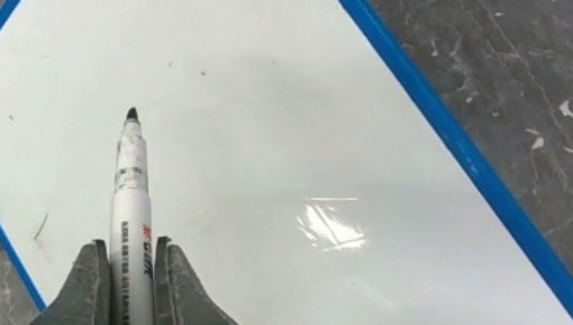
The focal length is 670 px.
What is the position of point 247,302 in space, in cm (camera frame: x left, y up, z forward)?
(1.5, -5.3, 25.4)

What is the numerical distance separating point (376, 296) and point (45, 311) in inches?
6.05

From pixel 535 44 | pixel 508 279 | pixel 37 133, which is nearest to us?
pixel 508 279

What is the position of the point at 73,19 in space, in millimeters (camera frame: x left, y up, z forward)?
(87, 59, 264)

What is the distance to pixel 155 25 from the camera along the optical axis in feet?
0.813

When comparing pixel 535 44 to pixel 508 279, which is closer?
pixel 508 279

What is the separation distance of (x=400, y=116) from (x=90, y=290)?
13.5 cm

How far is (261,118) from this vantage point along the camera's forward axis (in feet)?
0.776

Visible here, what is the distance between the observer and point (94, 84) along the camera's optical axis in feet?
0.873

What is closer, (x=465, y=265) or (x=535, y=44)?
(x=465, y=265)

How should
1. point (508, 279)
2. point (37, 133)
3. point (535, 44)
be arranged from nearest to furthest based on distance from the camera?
1. point (508, 279)
2. point (37, 133)
3. point (535, 44)

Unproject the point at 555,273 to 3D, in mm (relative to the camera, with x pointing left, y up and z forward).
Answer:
(-74, -32, 208)

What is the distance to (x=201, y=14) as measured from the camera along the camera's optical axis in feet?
0.784

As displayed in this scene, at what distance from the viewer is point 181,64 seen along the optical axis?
0.246 meters

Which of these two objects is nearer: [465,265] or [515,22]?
[465,265]

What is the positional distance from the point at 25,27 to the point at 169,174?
0.094m

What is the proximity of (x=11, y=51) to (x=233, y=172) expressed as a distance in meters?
0.121

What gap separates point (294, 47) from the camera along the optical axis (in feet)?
0.743

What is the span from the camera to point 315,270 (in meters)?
0.239

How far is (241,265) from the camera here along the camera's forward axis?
25.2cm

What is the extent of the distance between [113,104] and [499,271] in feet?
0.496

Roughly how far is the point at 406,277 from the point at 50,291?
16.7cm

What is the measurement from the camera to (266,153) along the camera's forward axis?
239 mm
